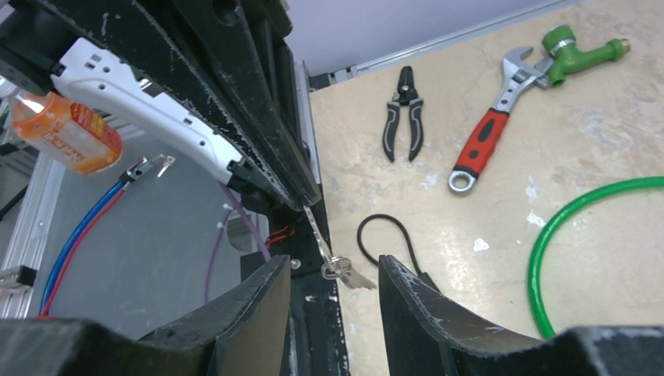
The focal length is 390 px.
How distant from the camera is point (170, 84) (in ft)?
0.440

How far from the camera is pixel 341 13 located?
63.8 cm

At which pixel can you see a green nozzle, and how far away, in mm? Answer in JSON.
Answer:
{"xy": [573, 63], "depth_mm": 515}

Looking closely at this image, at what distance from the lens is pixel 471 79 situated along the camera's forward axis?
1.899 ft

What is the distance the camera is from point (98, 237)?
64.6 centimetres

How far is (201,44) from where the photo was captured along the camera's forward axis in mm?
133

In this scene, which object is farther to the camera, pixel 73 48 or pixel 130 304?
pixel 130 304

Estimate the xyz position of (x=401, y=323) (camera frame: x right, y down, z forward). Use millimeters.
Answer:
(16, 32, 91)

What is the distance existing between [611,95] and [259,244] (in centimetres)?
50.3

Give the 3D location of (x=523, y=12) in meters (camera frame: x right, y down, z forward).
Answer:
(0.314, -0.288, 0.639)

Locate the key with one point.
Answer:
(324, 251)

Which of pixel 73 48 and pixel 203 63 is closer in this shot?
pixel 203 63

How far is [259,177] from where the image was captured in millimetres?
420

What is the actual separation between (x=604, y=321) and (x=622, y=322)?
0.016m

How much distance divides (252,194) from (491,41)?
0.440 m

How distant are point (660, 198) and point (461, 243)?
0.218 metres

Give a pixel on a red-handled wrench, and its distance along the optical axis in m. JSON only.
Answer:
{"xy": [487, 130], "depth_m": 0.511}

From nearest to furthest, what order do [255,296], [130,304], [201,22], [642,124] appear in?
[255,296] → [201,22] → [642,124] → [130,304]

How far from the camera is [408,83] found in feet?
1.974

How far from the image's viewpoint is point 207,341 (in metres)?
0.063
